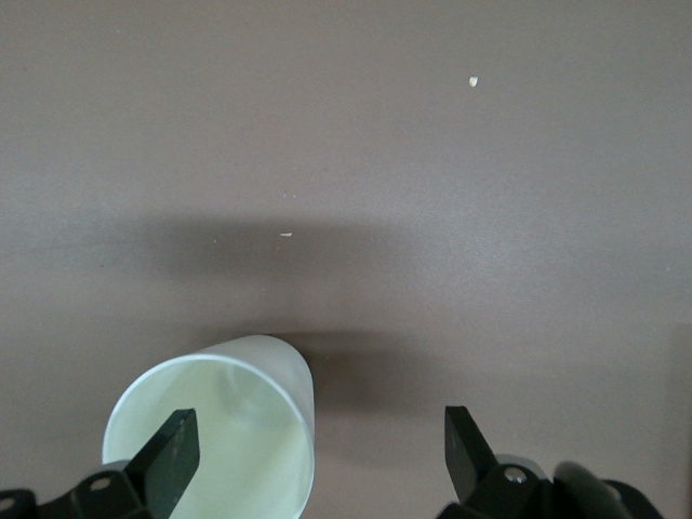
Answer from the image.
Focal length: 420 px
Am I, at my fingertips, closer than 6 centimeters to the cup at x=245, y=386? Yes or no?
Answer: no
